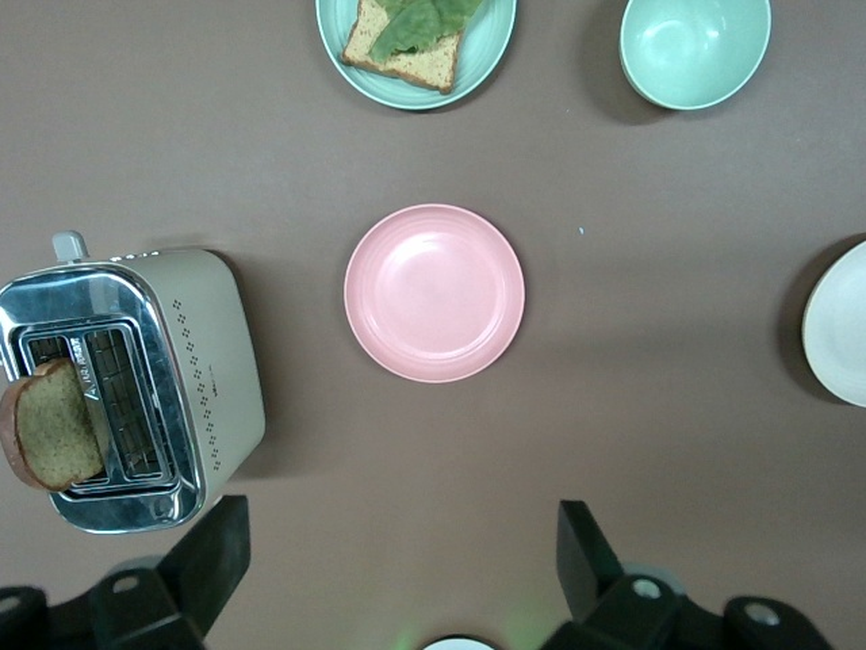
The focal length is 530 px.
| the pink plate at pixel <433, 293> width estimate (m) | 0.200 |
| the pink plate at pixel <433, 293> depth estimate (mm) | 597 |
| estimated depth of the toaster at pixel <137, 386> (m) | 0.473 |
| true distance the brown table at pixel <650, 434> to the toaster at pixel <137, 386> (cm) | 54.9 |
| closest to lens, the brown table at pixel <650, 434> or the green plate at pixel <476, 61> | green plate |
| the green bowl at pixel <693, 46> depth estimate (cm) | 51.6 |
